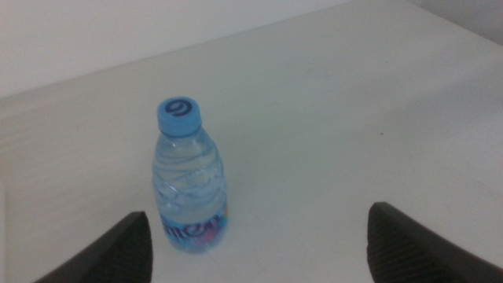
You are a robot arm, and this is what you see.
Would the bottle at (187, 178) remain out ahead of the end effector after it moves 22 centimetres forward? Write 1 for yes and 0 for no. 0
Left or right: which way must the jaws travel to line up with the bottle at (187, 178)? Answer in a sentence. From the hand's current position, the bottle at (187, 178) is to the left.
